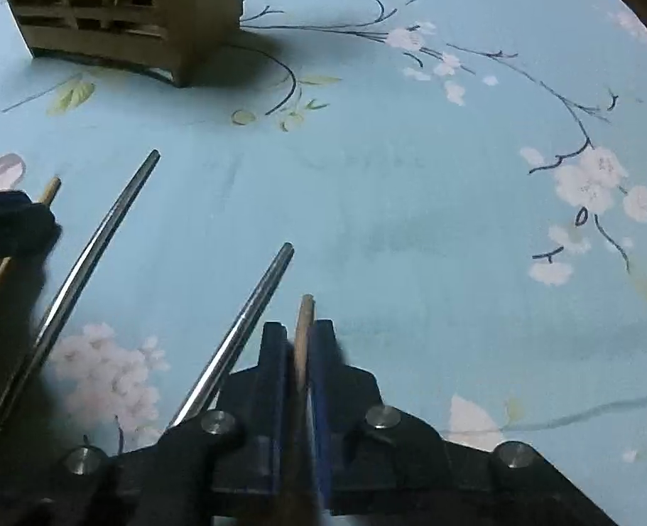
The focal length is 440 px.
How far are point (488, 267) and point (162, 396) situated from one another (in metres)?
0.112

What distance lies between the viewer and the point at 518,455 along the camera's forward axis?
0.068m

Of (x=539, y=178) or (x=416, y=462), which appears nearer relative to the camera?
(x=416, y=462)

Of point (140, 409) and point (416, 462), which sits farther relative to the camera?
point (140, 409)

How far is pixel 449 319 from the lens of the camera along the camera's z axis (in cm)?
13.3

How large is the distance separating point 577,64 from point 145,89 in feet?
0.814

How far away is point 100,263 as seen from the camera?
142mm

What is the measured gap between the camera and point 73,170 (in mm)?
165

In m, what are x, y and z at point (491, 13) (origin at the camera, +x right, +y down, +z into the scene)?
(0.114, -0.159, 0.238)

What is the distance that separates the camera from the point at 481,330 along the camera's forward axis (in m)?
0.131

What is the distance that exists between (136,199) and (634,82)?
0.954ft

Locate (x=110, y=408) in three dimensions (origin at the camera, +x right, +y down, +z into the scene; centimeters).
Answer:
(-6.3, 4.5, 11.6)

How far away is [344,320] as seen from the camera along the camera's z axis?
0.437 ft

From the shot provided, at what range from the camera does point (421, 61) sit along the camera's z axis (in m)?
0.204

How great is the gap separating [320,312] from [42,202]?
0.403 ft

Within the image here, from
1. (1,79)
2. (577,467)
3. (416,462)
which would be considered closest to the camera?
(416,462)

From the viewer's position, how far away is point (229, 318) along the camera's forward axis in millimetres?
133
